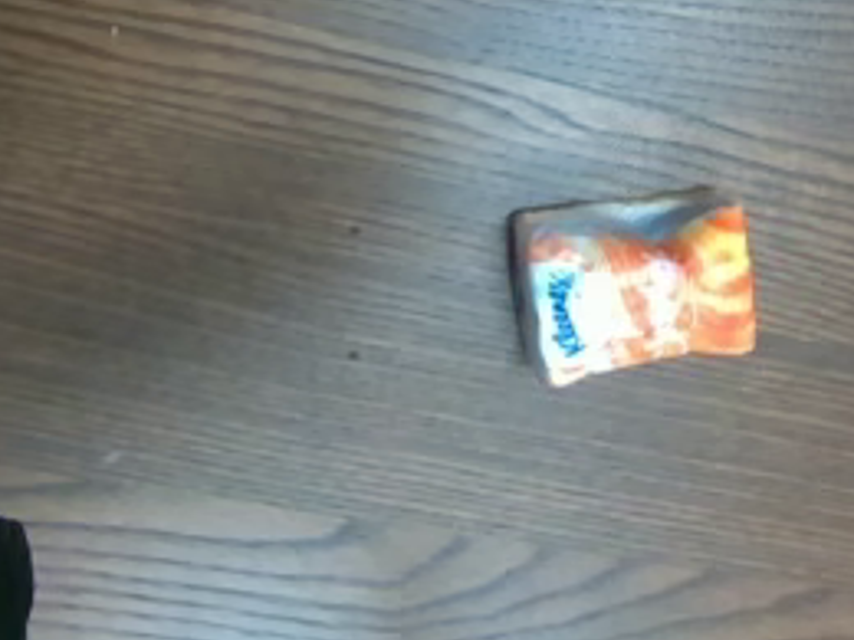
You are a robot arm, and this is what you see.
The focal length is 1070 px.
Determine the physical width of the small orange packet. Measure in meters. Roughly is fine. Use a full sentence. The estimated width of the small orange packet is 0.08m.
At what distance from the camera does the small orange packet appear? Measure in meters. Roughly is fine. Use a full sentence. From the look of it, the small orange packet is 0.34m from the camera.
